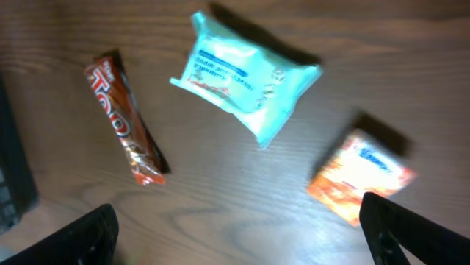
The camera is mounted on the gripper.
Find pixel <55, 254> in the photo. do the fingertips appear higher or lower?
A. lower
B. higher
B
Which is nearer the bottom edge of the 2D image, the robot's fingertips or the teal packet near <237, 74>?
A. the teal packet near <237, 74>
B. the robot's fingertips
B
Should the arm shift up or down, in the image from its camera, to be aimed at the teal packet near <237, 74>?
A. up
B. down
A
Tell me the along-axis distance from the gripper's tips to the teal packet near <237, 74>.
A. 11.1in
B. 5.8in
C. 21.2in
B
